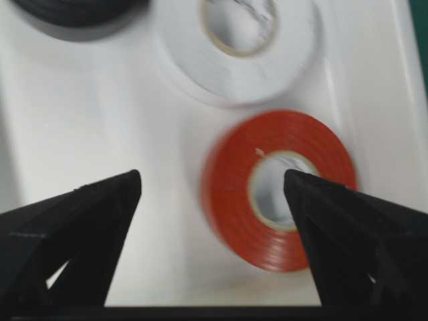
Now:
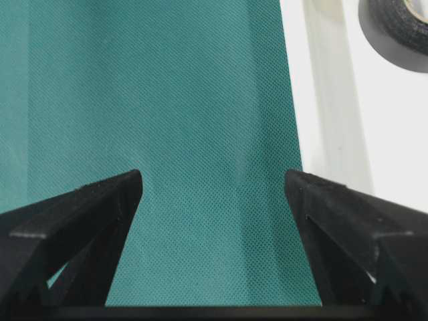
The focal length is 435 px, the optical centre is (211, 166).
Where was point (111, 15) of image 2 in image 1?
out of view
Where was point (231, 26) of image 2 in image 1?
out of view
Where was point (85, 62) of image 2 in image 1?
out of view
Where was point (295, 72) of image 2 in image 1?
out of view
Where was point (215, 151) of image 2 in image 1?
out of view
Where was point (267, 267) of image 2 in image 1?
out of view
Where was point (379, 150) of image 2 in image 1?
[27, 136]
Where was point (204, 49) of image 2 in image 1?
out of view
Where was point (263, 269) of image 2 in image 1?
out of view
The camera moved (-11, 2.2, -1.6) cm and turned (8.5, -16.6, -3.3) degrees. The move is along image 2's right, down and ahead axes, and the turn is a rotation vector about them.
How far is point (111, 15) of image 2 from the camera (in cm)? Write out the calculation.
In image 1: out of view, so can't triangulate
Estimated depth ≈ 24.5 cm
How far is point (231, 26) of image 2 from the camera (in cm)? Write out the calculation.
In image 1: out of view, so can't triangulate
Estimated depth ≈ 24.0 cm
